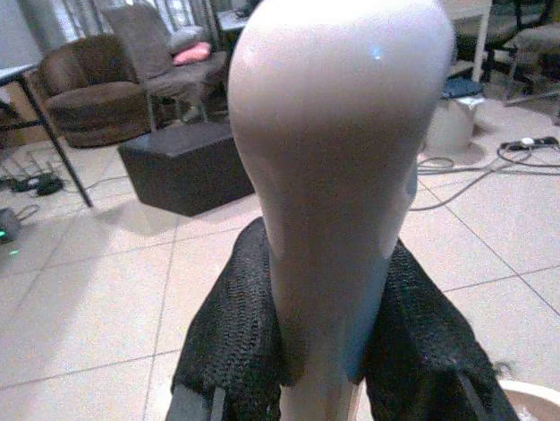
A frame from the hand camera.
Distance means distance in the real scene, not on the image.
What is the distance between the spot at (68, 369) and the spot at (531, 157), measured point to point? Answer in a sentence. In the real scene, the spot at (68, 369) and the spot at (531, 157) are separated by 1.783 metres, point to point.
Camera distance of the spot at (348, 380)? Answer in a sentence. Along the camera's viewing axis, the spot at (348, 380) is 0.073 metres out.
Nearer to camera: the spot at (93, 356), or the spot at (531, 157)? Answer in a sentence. Looking at the spot at (93, 356) and the spot at (531, 157), what sits nearer the lens is the spot at (93, 356).
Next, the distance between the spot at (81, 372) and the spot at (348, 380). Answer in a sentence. The actual distance between the spot at (81, 372) and the spot at (348, 380) is close to 1.077 metres.
